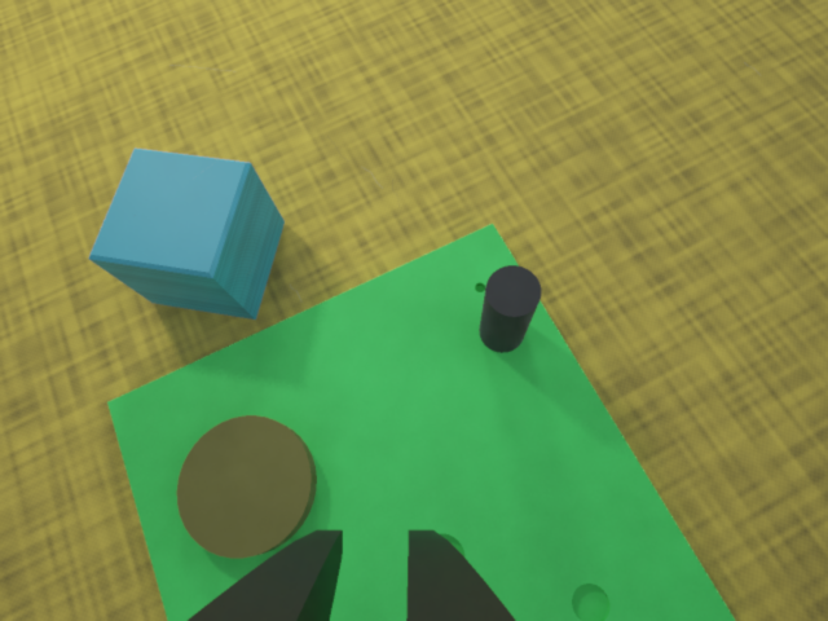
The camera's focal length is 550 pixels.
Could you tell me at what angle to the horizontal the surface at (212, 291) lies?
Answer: 90 degrees
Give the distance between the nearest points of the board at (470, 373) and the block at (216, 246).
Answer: 1 cm
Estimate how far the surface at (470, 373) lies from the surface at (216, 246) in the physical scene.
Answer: 12 cm
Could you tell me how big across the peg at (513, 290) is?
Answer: 2 cm
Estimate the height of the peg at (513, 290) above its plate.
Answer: 5 cm
